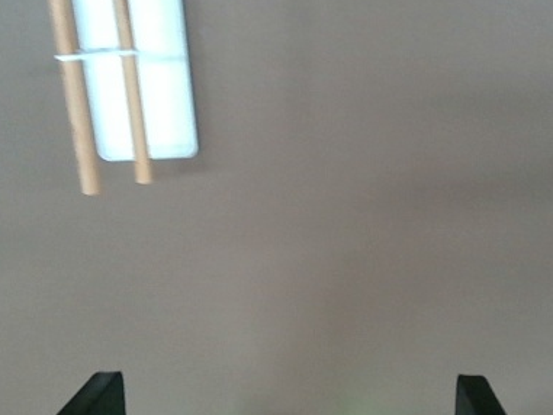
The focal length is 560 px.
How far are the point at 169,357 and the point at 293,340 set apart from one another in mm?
157

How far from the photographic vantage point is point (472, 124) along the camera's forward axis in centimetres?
60.4

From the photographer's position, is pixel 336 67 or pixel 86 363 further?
pixel 86 363

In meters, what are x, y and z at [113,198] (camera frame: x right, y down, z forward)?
(-0.183, -0.011, 0.655)

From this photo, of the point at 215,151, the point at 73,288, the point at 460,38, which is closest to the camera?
the point at 460,38

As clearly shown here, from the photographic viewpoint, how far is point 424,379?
27.71 inches

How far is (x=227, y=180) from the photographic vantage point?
0.64 m

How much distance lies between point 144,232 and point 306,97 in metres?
0.24

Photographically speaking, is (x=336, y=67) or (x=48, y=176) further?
(x=48, y=176)

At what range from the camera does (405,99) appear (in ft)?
1.97

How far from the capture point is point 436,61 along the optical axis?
58.7cm

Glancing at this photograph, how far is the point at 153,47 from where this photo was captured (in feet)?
1.96

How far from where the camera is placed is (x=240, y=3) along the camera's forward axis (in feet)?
1.91

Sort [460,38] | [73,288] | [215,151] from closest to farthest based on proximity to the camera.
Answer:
[460,38], [215,151], [73,288]

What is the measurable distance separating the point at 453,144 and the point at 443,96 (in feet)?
0.18

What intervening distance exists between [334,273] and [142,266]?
0.741ft

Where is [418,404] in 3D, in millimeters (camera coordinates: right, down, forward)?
(184, 254, 716)

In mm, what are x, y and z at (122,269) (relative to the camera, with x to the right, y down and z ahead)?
(-180, 72, 682)

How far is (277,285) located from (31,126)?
1.073ft

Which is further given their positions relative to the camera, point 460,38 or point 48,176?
point 48,176

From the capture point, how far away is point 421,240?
0.65 metres

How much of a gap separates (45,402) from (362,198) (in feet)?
1.58

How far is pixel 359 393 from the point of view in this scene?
28.19 inches
